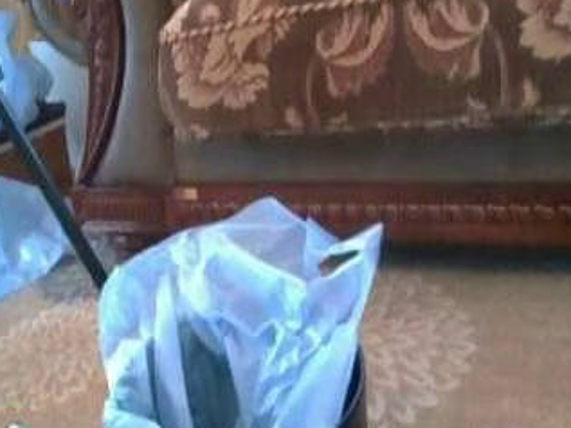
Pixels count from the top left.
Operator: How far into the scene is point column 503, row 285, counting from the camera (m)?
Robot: Maybe 1.098 m.
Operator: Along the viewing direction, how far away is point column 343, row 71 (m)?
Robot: It's about 1.007 m away.
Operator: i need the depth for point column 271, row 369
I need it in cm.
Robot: Somewhere near 53.2 cm.
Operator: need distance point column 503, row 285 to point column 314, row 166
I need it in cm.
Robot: Around 39.9 cm.
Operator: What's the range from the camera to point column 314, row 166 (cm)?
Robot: Roughly 114.8 cm from the viewpoint.
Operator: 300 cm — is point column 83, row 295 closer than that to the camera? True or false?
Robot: True.
